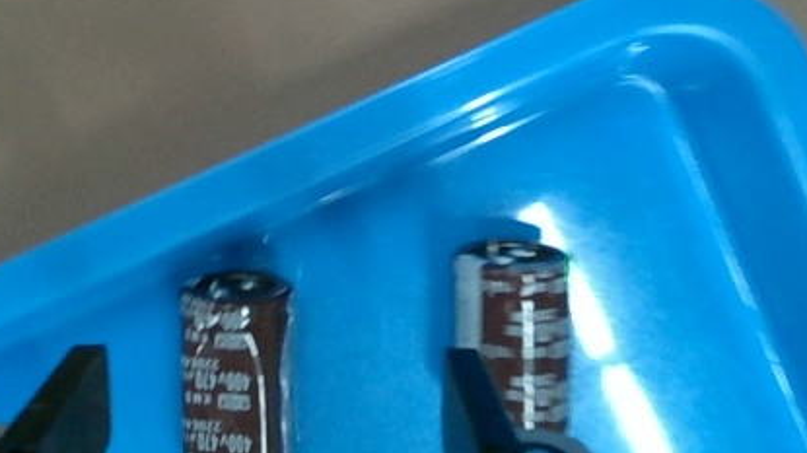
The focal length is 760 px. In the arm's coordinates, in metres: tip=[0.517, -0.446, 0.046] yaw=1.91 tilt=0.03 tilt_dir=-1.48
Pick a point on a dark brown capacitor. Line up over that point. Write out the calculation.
Dark brown capacitor: at (234, 313)
Going straight down, the gripper lands at: (283, 360)
Gap right in the image ≈ -0.011 m
Gap up in the image ≈ 0.013 m
Image right, in the arm's axes = (cos(yaw), sin(yaw)) = (cos(1.91), sin(1.91)) = (-0.333, 0.943)
Image up, in the arm's axes = (-sin(yaw), cos(yaw)) = (-0.943, -0.333)
Move = gap right * image right + gap up * image up = -0.011 * (-0.333, 0.943) + 0.013 * (-0.943, -0.333) = (-0.009, -0.015) m
New position = tip + move = (0.517, -0.446) + (-0.009, -0.015) = (0.508, -0.461) m
Distance to move = sqrt((-0.009)^2 + (-0.015)^2) = 0.017 m
Lined up before the move (within 0.02 m)? 0.017 < 0.02, so yes
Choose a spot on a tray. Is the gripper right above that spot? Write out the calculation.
Tray: at (650, 129)
Going straight down, the gripper lands at: (283, 360)
Gap right in the image ≈ 0.100 m
Gap up in the image ≈ 0.054 m
Image right, in the arm's axes = (cos(yaw), sin(yaw)) = (cos(1.91), sin(1.91)) = (-0.333, 0.943)
Image up, in the arm's axes = (-sin(yaw), cos(yaw)) = (-0.943, -0.333)
Move = gap right * image right + gap up * image up = 0.100 * (-0.333, 0.943) + 0.054 * (-0.943, -0.333) = (-0.084, 0.076) m
New position = tip + move = (0.517, -0.446) + (-0.084, 0.076) = (0.433, -0.370) m
Distance to move = sqrt((-0.084)^2 + 0.076^2) = 0.113 m
Lined up (within 0.02 m)? 0.113 >= 0.02, so no
